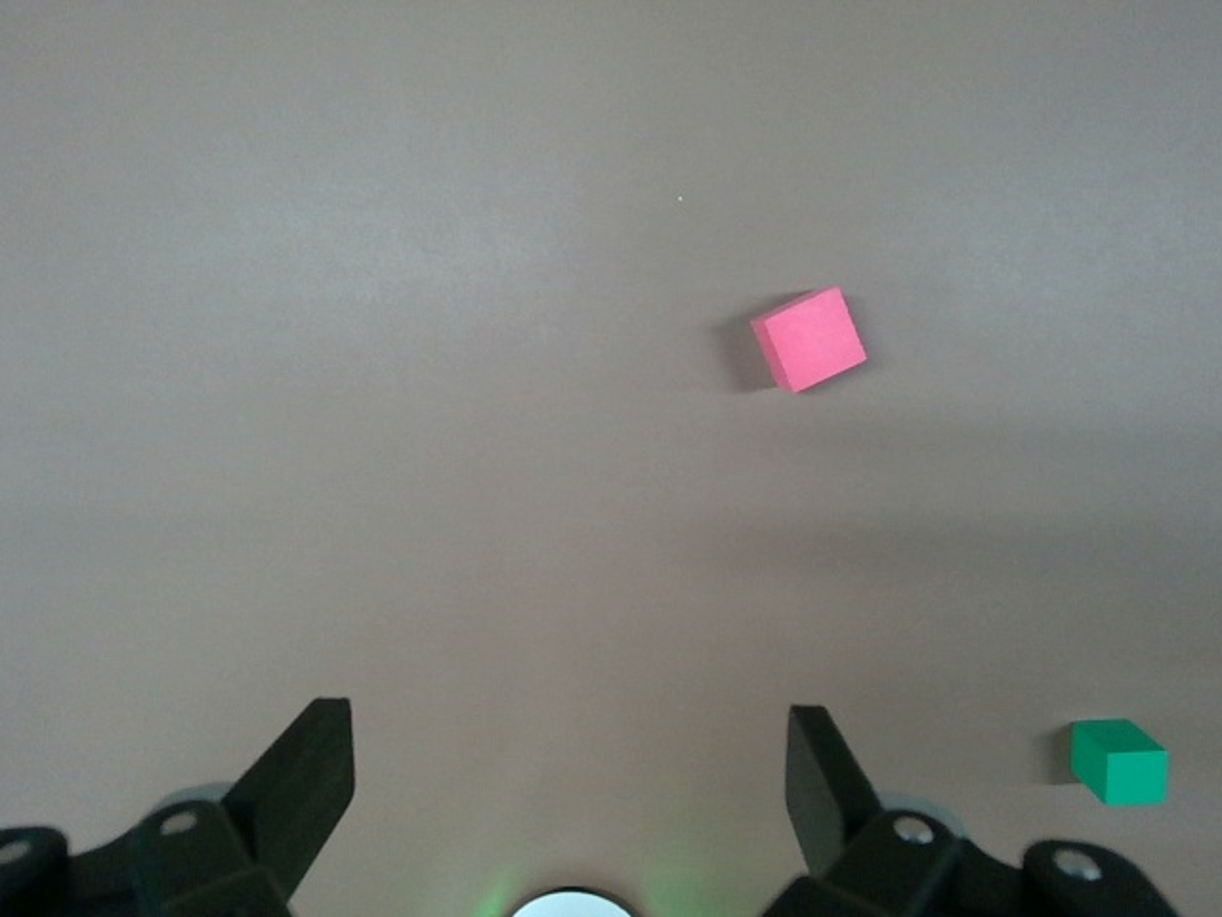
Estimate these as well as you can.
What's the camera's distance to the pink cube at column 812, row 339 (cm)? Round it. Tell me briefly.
Somewhere near 54 centimetres.
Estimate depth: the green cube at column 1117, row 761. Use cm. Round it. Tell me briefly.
About 61 centimetres.
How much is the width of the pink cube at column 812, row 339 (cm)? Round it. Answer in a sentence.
I'd put it at 7 centimetres.
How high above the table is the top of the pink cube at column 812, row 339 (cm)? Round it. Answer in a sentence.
Its top is 6 centimetres up.
